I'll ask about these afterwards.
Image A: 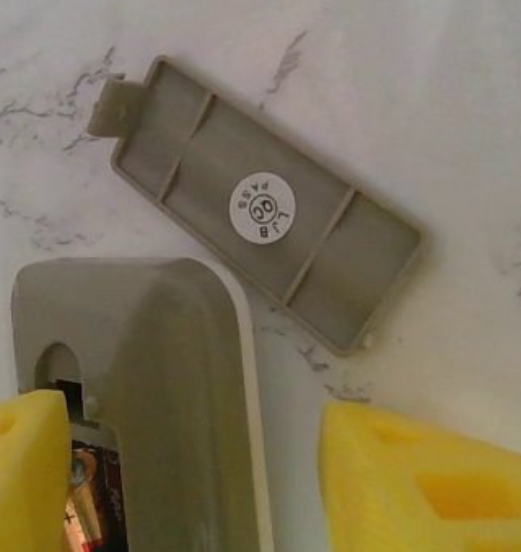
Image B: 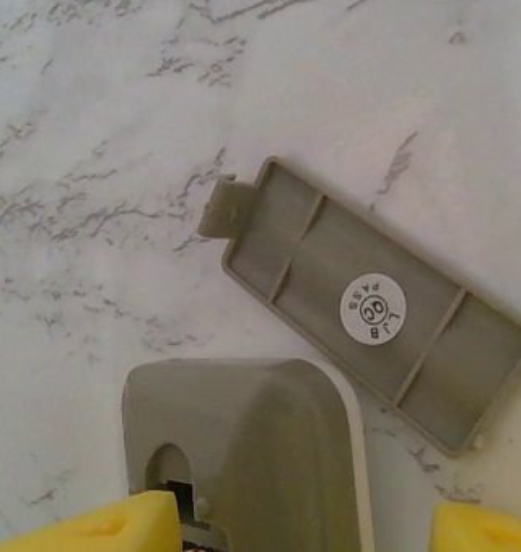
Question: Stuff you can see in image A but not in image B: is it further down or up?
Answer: Down.

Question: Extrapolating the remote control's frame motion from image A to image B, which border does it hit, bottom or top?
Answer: Bottom.

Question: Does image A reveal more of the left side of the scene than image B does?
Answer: No.

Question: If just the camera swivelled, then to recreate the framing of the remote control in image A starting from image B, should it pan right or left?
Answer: Right.

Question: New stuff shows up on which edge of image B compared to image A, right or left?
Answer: Left.

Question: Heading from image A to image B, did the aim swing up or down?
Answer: Up.

